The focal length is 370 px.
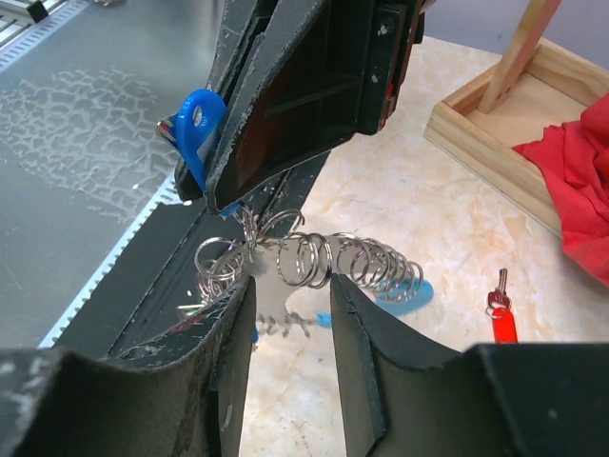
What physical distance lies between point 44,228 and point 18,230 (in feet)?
0.092

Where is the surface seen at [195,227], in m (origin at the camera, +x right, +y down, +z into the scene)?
(-0.124, -0.005, 0.426)

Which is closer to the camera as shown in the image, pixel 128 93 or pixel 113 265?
pixel 113 265

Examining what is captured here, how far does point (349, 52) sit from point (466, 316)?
322 millimetres

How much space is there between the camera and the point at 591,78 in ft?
1.656

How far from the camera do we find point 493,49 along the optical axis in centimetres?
61.8

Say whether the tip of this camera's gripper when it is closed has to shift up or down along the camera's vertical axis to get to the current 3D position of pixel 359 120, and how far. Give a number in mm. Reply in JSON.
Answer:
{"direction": "up", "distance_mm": 68}

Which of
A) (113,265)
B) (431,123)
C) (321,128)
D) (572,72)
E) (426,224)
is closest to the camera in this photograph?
(321,128)

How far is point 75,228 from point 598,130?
590mm

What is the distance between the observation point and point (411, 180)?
467 millimetres

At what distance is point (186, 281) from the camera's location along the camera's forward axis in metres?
0.394

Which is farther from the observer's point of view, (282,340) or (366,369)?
(282,340)

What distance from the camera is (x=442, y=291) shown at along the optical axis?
39.4 cm

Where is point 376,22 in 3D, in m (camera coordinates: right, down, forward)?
(0.026, -0.077, 0.135)

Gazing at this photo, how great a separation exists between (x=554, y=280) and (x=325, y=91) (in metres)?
0.387

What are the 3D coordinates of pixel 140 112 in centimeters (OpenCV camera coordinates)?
(-22.7, -16.4, 51.2)

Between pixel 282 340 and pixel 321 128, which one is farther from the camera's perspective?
pixel 282 340

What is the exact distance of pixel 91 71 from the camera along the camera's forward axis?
552 millimetres

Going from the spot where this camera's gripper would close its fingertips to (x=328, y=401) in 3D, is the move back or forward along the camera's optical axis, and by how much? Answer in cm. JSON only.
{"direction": "forward", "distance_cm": 19.1}

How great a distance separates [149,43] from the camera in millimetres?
591

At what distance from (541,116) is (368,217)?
307 mm

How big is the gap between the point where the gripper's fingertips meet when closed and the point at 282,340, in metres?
0.235

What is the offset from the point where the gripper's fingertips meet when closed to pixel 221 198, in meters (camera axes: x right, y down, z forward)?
(-0.022, -0.030, -0.033)

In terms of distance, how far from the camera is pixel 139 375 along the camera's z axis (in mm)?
39

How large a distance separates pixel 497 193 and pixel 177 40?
53.4cm

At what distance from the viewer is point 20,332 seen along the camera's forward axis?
0.362 m

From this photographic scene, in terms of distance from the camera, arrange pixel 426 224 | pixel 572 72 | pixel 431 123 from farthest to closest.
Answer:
1. pixel 572 72
2. pixel 431 123
3. pixel 426 224
